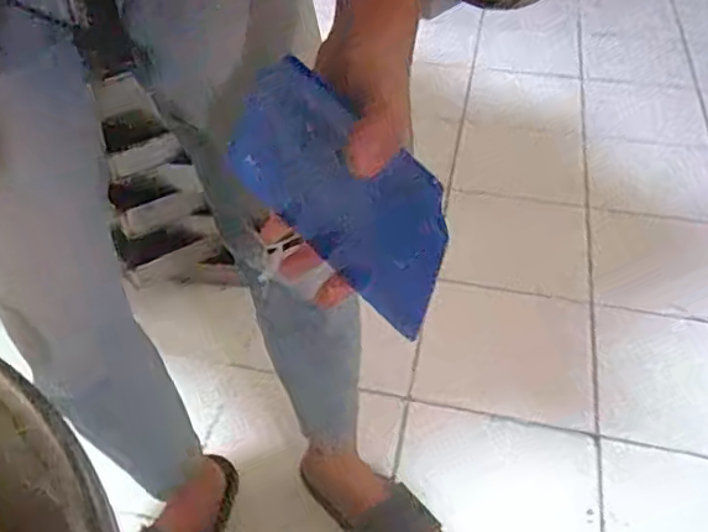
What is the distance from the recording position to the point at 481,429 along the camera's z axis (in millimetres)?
1179

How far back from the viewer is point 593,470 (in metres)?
1.085

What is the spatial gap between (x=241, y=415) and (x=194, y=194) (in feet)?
1.306

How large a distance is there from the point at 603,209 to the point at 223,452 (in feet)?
3.222

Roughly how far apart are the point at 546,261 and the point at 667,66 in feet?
3.361

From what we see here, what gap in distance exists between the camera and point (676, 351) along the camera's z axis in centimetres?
133.6

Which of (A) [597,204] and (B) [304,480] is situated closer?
(B) [304,480]

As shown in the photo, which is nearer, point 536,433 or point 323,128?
point 323,128

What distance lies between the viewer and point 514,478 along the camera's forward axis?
3.732ft

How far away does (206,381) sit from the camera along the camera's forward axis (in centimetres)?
117.6

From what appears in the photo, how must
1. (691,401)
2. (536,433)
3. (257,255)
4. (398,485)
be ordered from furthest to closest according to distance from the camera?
(691,401), (536,433), (398,485), (257,255)

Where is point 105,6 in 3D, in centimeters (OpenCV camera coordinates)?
(-19.1, -19.9, 52.9)

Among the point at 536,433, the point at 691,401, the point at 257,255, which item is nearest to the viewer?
the point at 257,255

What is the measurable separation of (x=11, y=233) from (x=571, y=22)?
88.15 inches

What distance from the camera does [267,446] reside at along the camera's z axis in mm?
1120

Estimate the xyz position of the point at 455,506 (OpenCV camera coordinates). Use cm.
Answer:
(16.0, 38.5, 116.1)

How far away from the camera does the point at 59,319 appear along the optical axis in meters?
0.633

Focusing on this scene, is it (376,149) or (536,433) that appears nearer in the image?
(376,149)

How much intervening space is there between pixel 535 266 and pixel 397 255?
1.291 m

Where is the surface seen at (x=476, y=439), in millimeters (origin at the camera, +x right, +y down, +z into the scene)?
(198, 284, 1183)

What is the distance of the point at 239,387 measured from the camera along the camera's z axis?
3.832 ft

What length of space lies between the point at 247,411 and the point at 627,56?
1866 mm

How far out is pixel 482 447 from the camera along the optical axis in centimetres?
117.6
